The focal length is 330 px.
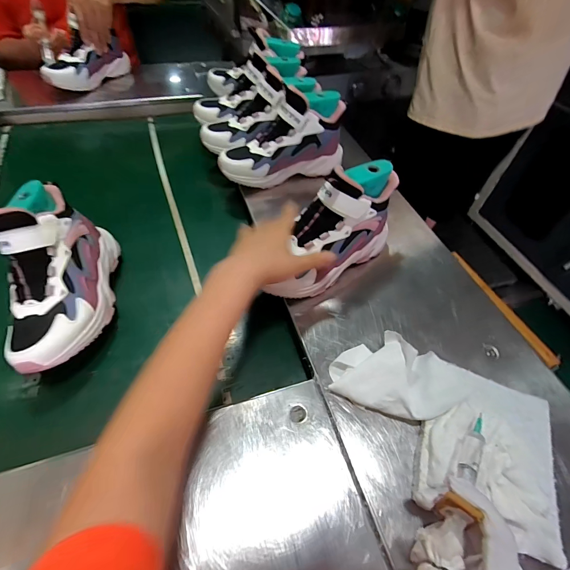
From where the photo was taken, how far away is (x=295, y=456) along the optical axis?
1.110 ft

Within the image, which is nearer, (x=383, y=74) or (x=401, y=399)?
(x=401, y=399)

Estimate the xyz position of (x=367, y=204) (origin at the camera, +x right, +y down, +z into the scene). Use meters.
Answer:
(0.109, -0.106, 0.426)

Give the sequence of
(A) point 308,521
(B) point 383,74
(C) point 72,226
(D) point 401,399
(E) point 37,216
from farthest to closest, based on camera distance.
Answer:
(B) point 383,74 → (C) point 72,226 → (E) point 37,216 → (D) point 401,399 → (A) point 308,521

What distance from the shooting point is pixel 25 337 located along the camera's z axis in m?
0.375

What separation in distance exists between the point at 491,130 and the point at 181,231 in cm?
75.9

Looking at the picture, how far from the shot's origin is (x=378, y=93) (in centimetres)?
132.3

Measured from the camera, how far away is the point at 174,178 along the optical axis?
0.673m

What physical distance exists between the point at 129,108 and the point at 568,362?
197.2 cm

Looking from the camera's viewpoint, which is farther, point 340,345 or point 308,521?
point 340,345

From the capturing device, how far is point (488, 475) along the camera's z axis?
31.8 cm

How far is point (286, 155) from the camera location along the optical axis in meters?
0.579

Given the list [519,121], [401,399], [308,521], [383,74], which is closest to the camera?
[308,521]

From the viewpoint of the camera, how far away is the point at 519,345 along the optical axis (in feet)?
1.407

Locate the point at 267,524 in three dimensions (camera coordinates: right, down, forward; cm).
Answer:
(-1.6, 22.4, 30.5)

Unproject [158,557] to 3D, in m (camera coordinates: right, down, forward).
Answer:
(-0.074, 0.159, 0.189)

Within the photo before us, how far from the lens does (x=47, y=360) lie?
1.201 ft

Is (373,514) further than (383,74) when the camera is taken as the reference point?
No

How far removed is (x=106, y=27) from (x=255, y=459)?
37.93 inches

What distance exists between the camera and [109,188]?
36.40 inches

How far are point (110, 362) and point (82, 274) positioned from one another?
12.0 centimetres

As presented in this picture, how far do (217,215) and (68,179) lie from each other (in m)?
0.534

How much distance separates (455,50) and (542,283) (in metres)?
1.139
